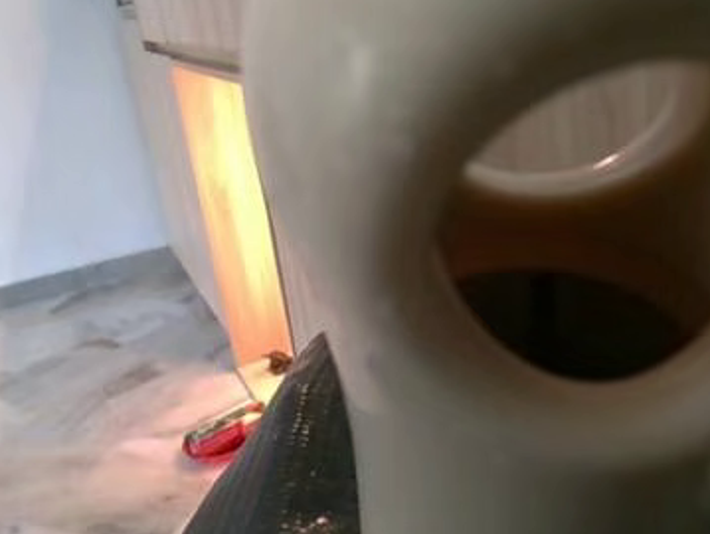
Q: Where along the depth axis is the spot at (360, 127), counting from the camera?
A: 54 mm
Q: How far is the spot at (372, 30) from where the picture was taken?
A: 53 mm
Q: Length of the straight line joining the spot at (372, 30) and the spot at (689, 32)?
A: 20 mm
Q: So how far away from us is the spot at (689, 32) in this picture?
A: 50 mm
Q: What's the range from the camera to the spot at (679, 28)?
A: 49 mm
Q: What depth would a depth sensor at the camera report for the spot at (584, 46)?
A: 50 mm
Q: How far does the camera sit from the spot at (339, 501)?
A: 58 mm
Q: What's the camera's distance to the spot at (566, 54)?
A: 51 mm
